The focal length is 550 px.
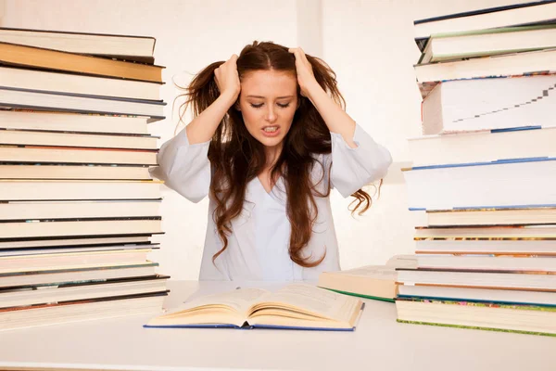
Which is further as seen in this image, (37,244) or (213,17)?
(213,17)

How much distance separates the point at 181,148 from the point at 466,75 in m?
0.89

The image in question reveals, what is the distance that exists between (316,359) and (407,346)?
134 mm

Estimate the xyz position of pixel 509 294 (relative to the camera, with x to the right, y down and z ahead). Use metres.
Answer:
(0.34, 0.16, 0.81)

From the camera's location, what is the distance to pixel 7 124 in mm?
916

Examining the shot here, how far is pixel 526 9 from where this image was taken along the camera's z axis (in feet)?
2.64

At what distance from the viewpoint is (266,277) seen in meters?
1.90

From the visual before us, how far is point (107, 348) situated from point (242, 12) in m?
3.74

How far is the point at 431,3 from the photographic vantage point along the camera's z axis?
397cm

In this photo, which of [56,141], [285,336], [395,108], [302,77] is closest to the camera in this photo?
[285,336]

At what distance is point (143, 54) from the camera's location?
3.31ft

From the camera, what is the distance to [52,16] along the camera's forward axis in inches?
168

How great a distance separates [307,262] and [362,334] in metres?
1.13

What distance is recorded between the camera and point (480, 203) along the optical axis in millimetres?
817

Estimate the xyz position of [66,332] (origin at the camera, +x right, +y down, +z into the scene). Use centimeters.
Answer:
(-33, 23, 86)

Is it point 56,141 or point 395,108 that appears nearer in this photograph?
point 56,141

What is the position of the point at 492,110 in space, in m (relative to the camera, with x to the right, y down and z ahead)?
(0.32, -0.11, 0.82)

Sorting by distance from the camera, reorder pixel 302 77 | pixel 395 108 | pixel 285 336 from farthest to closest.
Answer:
pixel 395 108 → pixel 302 77 → pixel 285 336

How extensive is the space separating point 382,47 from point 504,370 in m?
3.64

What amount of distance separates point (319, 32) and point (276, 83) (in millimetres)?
2532

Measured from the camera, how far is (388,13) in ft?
13.2

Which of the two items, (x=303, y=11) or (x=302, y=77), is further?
(x=303, y=11)

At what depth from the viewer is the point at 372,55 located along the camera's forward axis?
4.04 metres
